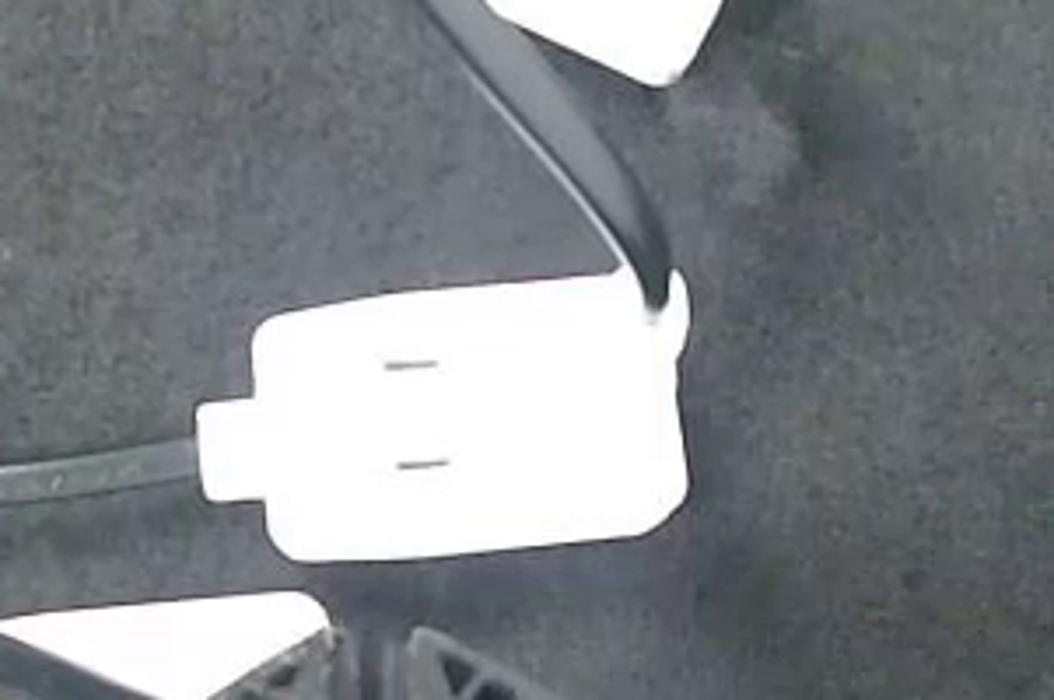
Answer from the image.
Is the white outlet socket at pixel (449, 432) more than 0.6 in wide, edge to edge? Yep
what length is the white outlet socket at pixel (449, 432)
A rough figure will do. Around 2 in
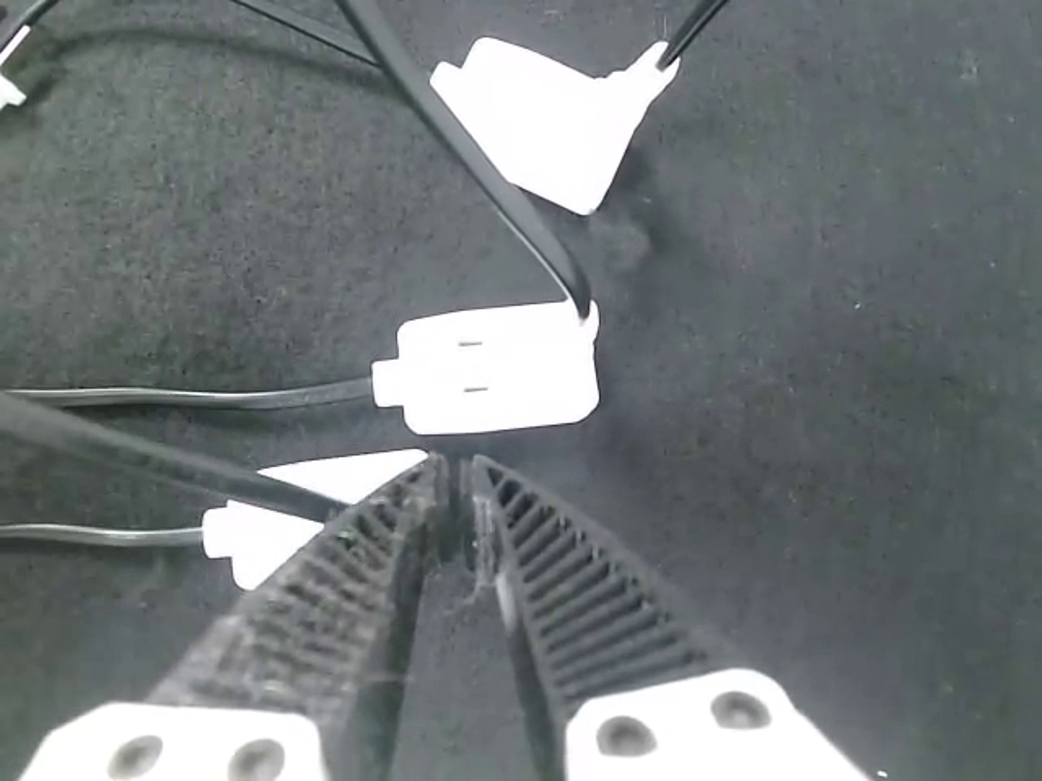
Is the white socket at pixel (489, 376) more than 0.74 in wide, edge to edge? Yep
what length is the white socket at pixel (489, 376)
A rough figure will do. Around 2 in
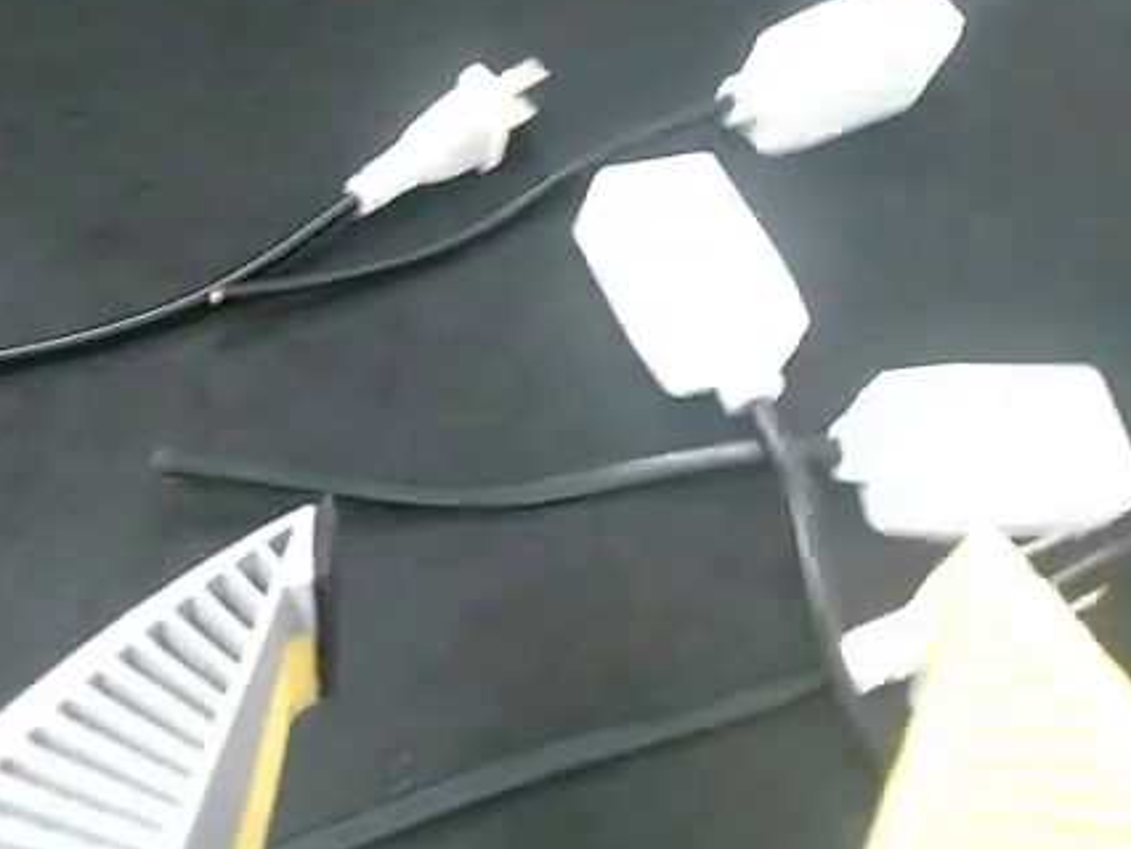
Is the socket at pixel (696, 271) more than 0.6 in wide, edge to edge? Yep
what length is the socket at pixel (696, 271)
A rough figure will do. Around 2 in
